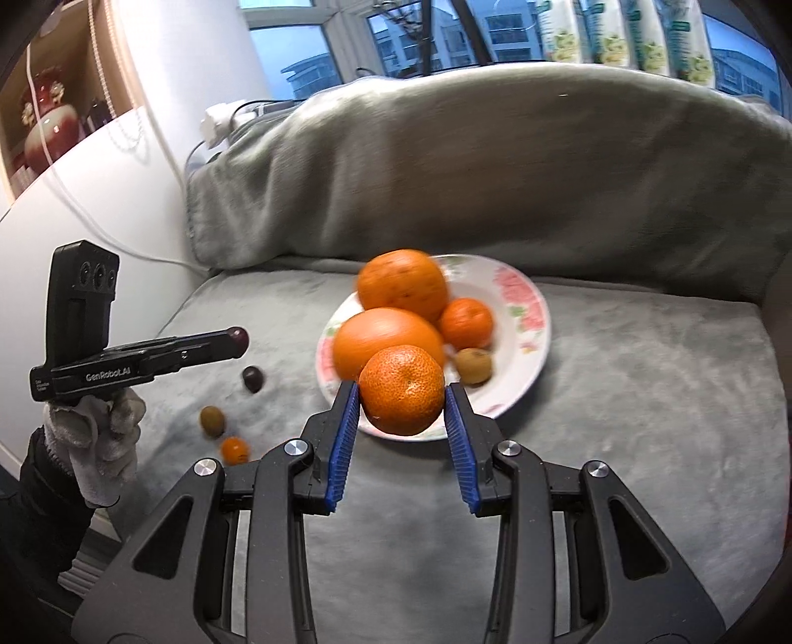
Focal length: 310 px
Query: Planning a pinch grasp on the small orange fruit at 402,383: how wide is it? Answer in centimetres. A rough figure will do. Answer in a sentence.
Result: That'd be about 3 centimetres.
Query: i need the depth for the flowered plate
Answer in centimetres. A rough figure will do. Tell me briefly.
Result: Somewhere near 21 centimetres.
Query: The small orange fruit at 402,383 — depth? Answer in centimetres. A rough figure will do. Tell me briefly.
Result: 11 centimetres from the camera.
